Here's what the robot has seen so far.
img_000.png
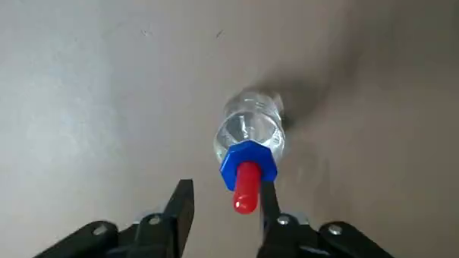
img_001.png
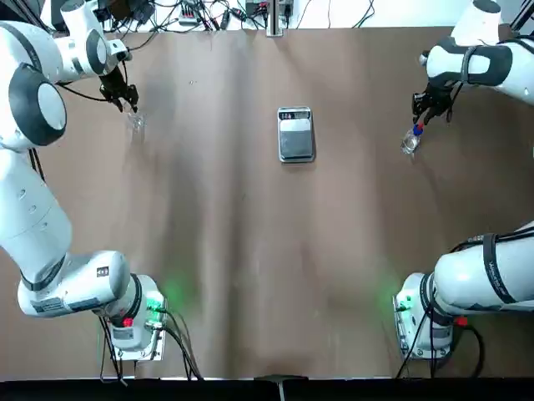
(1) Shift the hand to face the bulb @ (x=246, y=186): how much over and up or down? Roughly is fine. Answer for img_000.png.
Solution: right 10 millimetres, up 0 millimetres
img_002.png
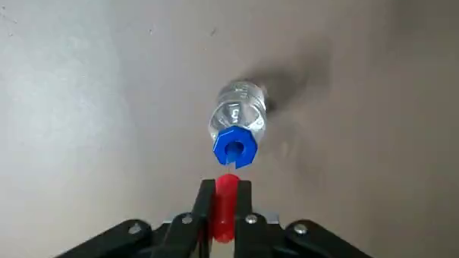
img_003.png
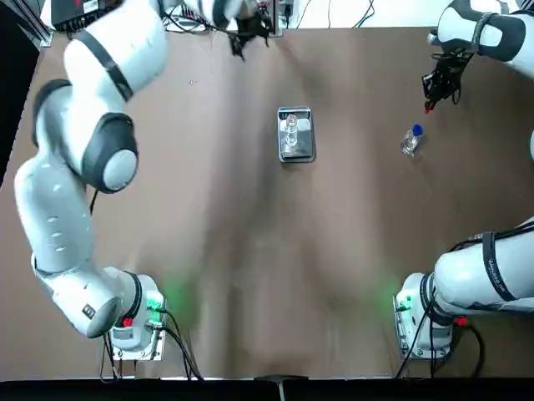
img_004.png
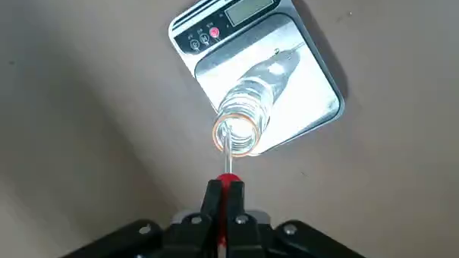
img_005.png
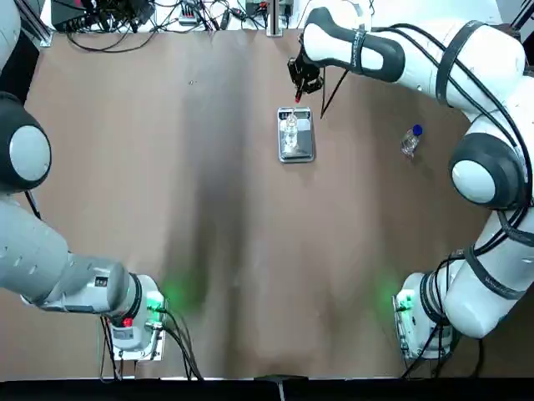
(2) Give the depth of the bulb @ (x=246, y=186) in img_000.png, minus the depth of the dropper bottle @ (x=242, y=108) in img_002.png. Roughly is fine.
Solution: -110 millimetres
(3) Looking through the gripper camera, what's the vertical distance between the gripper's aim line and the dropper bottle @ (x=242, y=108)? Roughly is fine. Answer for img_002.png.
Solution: up 25 millimetres
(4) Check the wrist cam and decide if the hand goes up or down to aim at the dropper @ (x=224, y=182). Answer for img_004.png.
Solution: up
